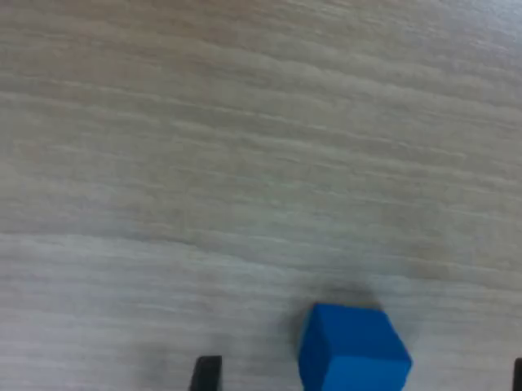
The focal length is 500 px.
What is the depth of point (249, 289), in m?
0.161
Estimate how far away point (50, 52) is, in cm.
12.7
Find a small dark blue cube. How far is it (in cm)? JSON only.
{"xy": [352, 350], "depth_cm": 14.6}
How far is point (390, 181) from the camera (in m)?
0.151
